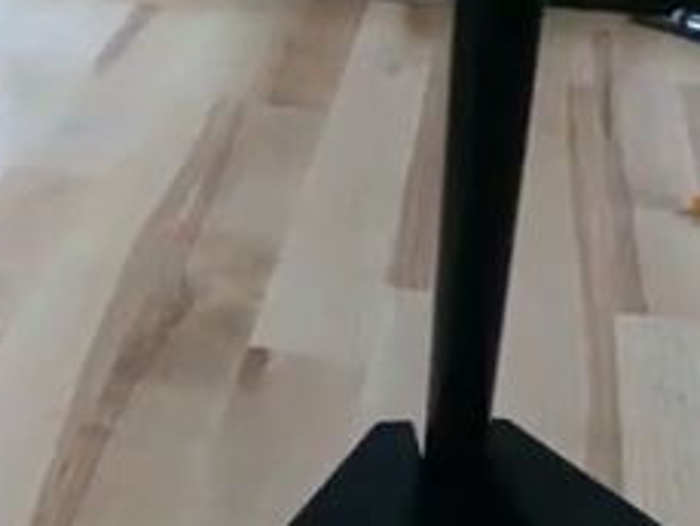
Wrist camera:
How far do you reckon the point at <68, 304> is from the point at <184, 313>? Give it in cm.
4.4 centimeters
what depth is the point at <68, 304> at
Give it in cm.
37.2 centimeters
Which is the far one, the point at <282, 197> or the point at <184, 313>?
the point at <282, 197>
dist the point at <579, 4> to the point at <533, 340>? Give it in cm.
30.3 centimeters
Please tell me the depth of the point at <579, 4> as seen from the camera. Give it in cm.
59.4 centimeters
